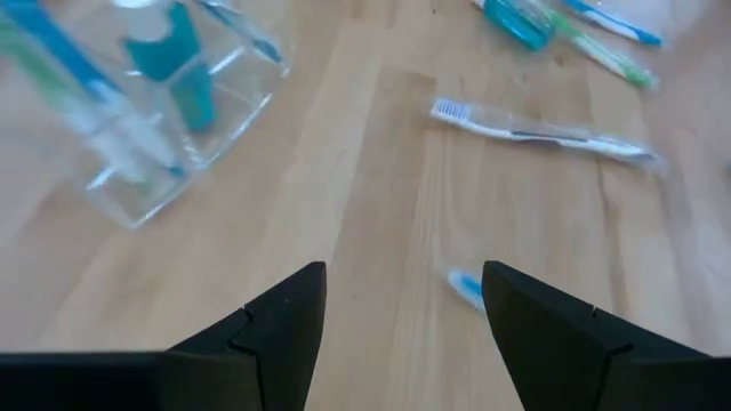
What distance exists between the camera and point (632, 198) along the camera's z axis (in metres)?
0.28

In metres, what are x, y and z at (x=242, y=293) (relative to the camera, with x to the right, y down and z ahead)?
(-0.075, 0.050, 0.219)

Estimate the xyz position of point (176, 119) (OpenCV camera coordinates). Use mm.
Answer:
(-116, -54, 222)

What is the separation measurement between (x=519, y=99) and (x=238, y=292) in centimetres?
27.0

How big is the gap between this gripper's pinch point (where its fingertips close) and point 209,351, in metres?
0.06

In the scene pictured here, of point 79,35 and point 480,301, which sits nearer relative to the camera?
point 480,301

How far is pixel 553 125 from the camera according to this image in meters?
0.31

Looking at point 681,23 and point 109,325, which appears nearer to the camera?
point 109,325

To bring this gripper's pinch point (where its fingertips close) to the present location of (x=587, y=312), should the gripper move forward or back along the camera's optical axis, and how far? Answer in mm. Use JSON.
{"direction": "back", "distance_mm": 38}

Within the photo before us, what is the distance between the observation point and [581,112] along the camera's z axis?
0.32m

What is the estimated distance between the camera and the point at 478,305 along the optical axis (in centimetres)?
22.9

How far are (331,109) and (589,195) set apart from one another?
0.21 metres

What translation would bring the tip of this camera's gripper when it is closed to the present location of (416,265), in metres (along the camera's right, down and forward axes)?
(0.021, 0.017, 0.129)

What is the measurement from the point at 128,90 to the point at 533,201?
10.58 inches

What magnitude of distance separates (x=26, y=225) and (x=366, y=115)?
0.23 metres

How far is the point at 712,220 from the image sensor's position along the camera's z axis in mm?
278

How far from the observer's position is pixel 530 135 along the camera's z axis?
294 mm

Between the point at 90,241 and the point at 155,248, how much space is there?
0.129 feet

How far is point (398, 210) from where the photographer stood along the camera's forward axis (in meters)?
0.26

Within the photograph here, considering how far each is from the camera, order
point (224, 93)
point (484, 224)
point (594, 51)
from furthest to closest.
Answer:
point (594, 51) → point (224, 93) → point (484, 224)

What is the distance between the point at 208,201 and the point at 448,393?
189 mm

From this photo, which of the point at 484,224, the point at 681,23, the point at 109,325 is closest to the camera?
the point at 109,325

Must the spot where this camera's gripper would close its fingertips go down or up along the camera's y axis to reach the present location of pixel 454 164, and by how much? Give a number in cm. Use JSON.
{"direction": "up", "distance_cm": 5.2}

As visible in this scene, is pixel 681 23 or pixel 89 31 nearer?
pixel 89 31

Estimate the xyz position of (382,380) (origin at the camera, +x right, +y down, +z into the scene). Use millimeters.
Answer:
(8, 96, 205)

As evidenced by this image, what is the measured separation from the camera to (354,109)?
0.29m

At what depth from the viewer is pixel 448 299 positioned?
230mm
